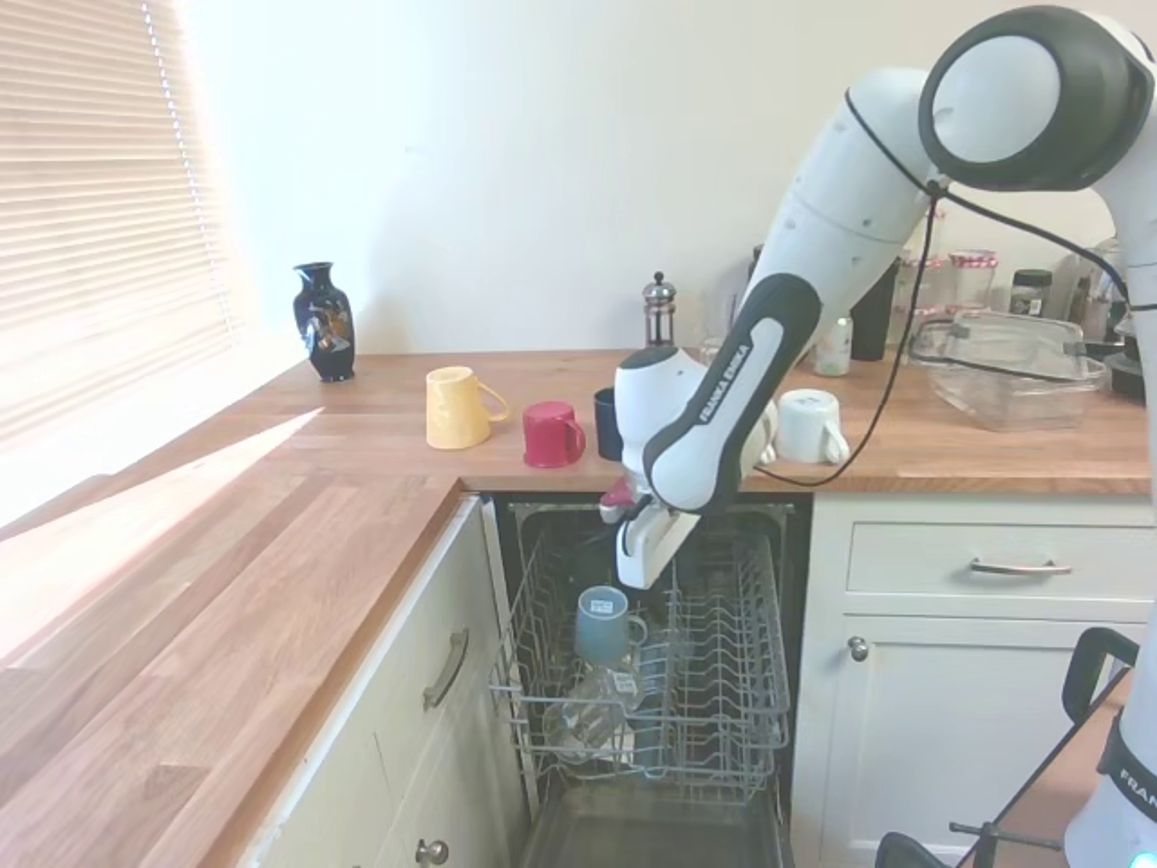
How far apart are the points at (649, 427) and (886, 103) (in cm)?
38.1
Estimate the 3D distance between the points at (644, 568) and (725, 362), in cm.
28.8
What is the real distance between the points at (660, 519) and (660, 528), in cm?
1.2
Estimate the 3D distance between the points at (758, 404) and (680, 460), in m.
0.094
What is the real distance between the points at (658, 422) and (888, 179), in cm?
33.4
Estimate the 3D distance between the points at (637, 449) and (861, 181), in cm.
36.7
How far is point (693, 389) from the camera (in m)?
0.772
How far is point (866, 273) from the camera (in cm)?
60.3
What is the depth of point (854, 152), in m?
0.551
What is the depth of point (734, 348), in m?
0.630
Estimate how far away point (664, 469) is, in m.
0.698
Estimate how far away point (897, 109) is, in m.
0.532
